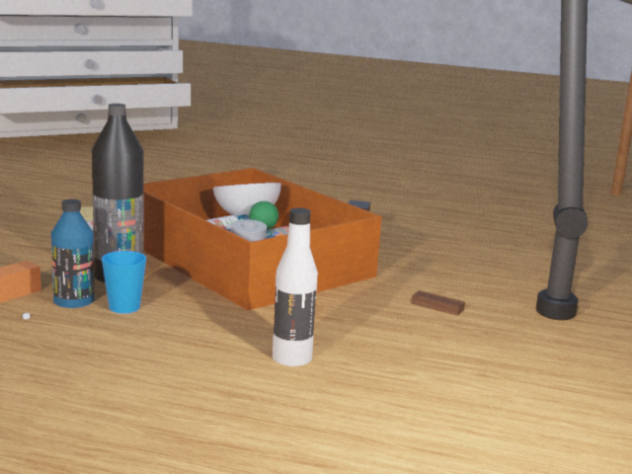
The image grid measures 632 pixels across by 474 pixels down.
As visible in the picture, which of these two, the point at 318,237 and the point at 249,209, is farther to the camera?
the point at 249,209

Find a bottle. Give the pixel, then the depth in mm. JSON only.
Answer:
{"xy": [72, 258], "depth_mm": 1471}

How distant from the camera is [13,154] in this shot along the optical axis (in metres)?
2.428

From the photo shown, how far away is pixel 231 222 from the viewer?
5.725ft

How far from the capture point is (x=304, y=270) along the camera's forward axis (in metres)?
1.305

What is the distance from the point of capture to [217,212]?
1.929m

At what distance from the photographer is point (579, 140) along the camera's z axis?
1.485m

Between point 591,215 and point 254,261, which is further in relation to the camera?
point 591,215

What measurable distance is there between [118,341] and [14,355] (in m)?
0.154

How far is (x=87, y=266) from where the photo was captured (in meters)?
1.491

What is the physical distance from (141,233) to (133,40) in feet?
4.118

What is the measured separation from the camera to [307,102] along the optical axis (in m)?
3.430

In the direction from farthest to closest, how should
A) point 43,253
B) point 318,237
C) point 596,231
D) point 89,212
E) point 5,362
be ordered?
point 596,231 > point 89,212 > point 43,253 > point 318,237 > point 5,362

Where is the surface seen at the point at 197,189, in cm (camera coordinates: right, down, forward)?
(-24.4, -9.9, 187.9)

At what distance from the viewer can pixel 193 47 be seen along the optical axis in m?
4.739

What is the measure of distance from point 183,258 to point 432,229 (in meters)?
0.615

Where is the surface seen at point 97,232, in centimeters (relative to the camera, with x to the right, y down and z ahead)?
(-38.3, -0.8, 159.1)
